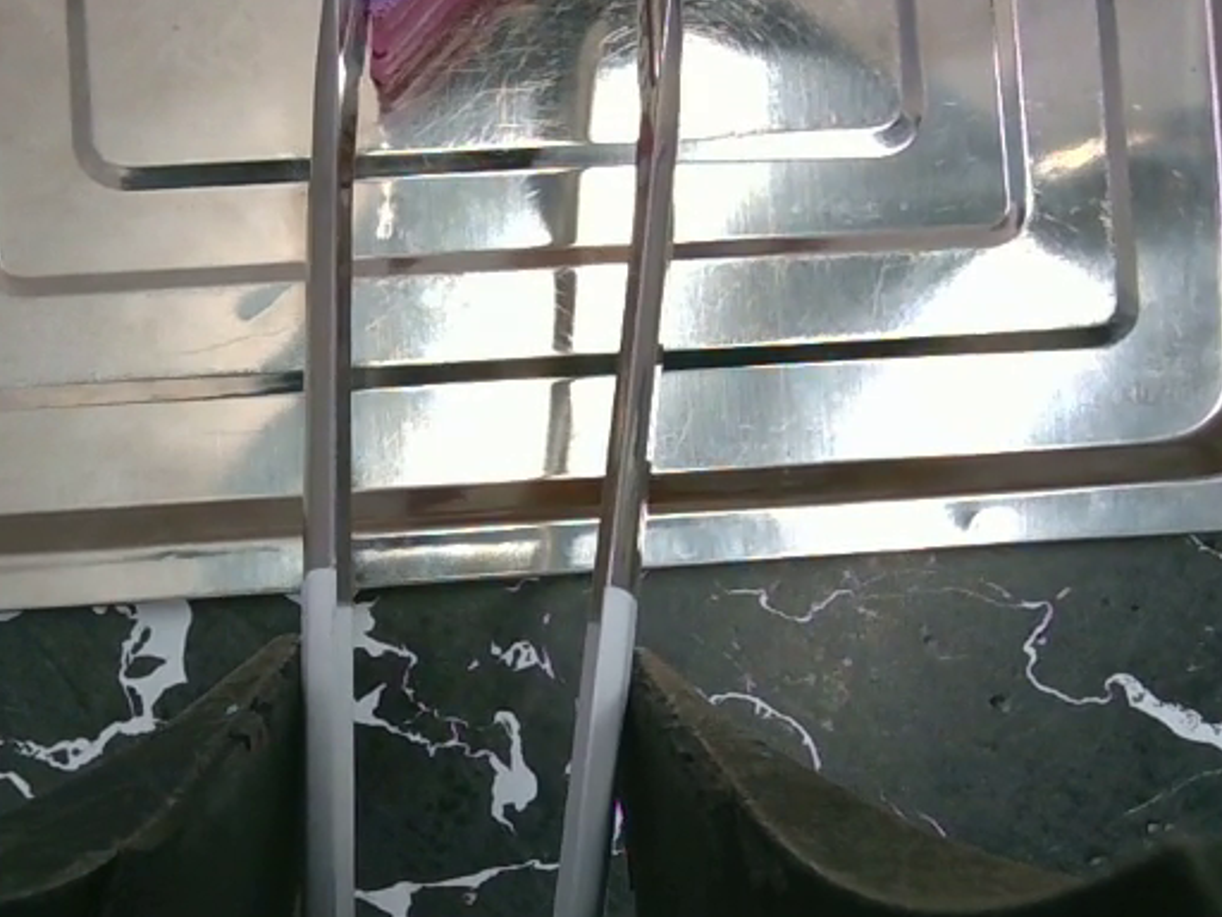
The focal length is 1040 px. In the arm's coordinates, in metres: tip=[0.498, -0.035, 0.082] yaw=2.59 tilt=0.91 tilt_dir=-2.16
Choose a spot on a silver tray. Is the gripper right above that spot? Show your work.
Silver tray: at (1015, 340)
Going straight down, the gripper lands at: (452, 639)
Error right in the picture ~ 0.120 m
Error up in the picture ~ 0.063 m
Picture right, in the arm's axes = (cos(yaw), sin(yaw)) = (cos(2.59), sin(2.59)) = (-0.852, 0.524)
Picture up, in the arm's axes = (-sin(yaw), cos(yaw)) = (-0.524, -0.852)
Move = error right * picture right + error up * picture up = 0.120 * (-0.852, 0.524) + 0.063 * (-0.524, -0.852) = (-0.135, 0.009) m
Goal = tip + move = (0.498, -0.035) + (-0.135, 0.009) = (0.363, -0.026) m
Length of the move = sqrt((-0.135)**2 + 0.009**2) = 0.135 m
Lined up (within 0.02 m)? 0.135 >= 0.02, so no
